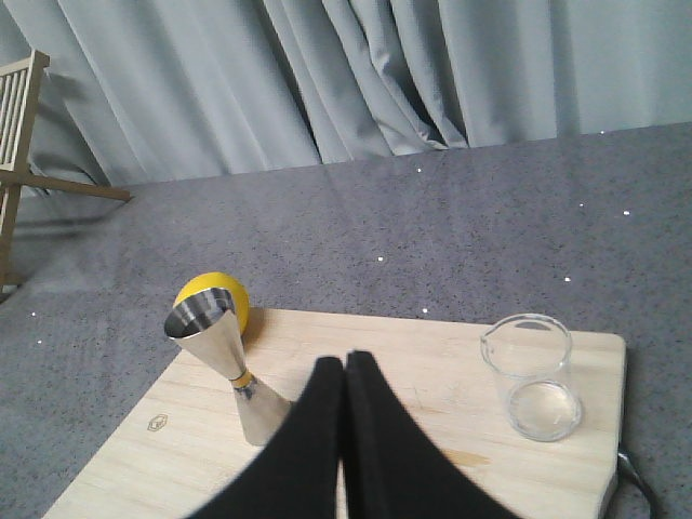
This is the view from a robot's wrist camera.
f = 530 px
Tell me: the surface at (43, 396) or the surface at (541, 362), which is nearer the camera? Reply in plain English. In the comparison between the surface at (43, 396) and the surface at (541, 362), the closer to the camera is the surface at (541, 362).
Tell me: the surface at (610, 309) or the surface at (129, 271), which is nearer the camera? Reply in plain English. In the comparison between the surface at (610, 309) and the surface at (129, 271), the closer to the camera is the surface at (610, 309).
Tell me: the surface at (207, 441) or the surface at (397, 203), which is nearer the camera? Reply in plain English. In the comparison between the surface at (207, 441) and the surface at (397, 203), the closer to the camera is the surface at (207, 441).
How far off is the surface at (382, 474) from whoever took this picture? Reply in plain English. The camera depth at the surface at (382, 474) is 2.8 inches.
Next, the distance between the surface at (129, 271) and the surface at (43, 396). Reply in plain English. Taking depth into account, the surface at (129, 271) and the surface at (43, 396) are 8.3 inches apart.
